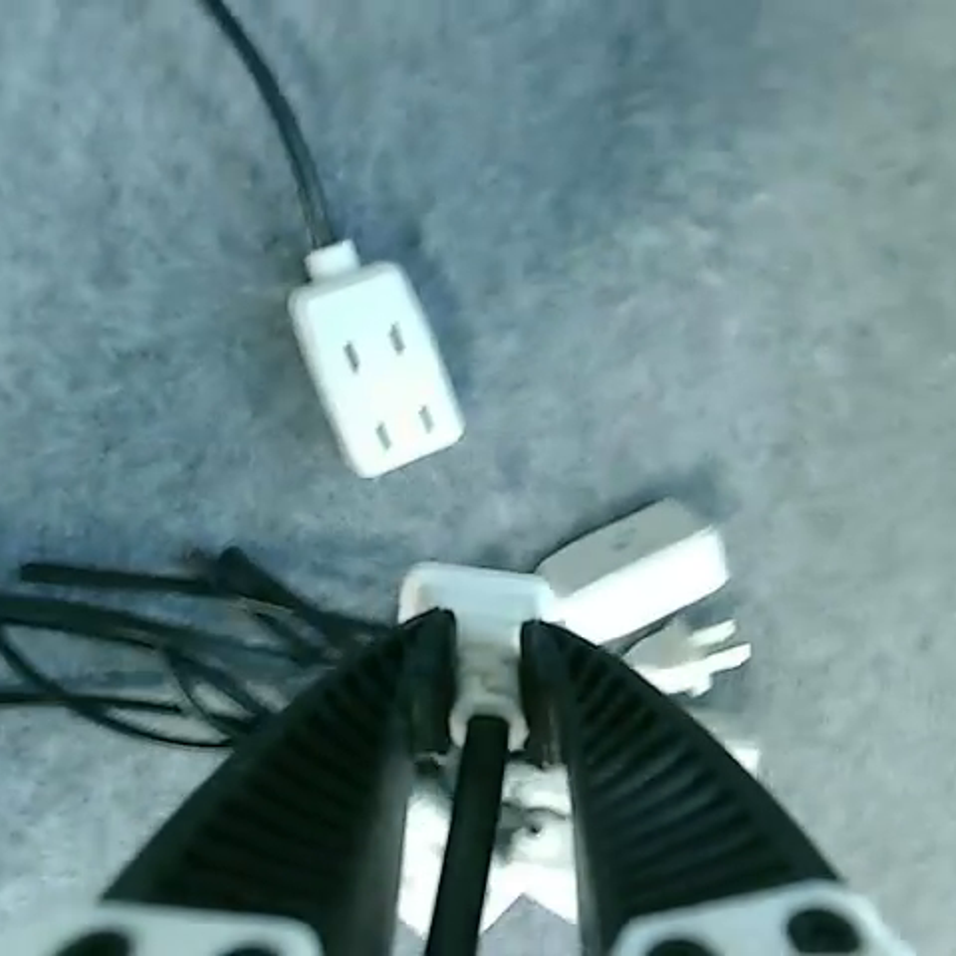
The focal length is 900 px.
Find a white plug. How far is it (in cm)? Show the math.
Position in the image: (367, 343)
Endpoints: (328, 248), (414, 458)
Size in pixels = √((414 − 328)² + (458 − 248)²) = 227 px
Actual size ≈ 5.4 cm
Distance = focal length × actual size / size in pixels = 900 × 5.4 / 227 = 21.4 cm
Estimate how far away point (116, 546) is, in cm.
23.0
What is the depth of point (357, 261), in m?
0.234
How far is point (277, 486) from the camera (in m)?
0.240
